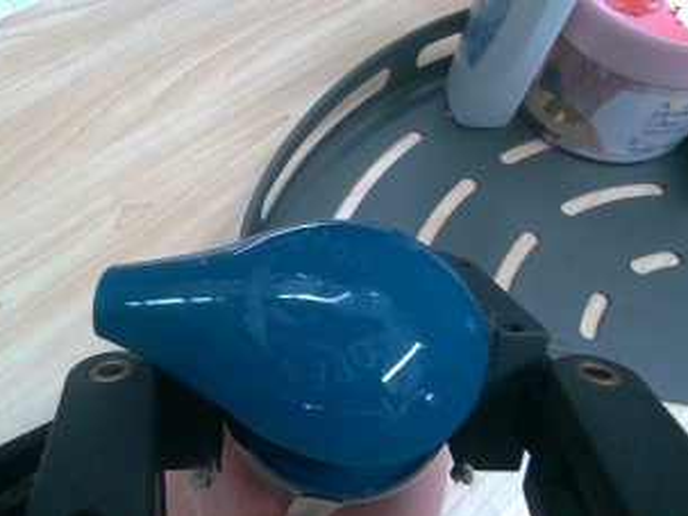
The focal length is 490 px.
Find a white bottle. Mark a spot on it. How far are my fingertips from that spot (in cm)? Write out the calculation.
Where the fingertips would meet: pixel (321, 305), depth ≈ 11.4 cm
White bottle: pixel (512, 32), depth ≈ 21.3 cm
Forward = object depth − fingertip depth = 21.3 − 11.4 = 9.9 cm
Right of the fingertips ≈ 9.2 cm
Down from the fingertips ≈ -11.2 cm
Total distance = √(forward² + right² + down²) = √(9.9² + 9.2² + (-11.2)²) = 17.6 cm
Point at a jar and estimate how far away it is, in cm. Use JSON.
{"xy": [648, 62], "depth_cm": 20.5}
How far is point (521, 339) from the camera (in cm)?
7.5
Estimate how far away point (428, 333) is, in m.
0.067
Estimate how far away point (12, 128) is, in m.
0.277
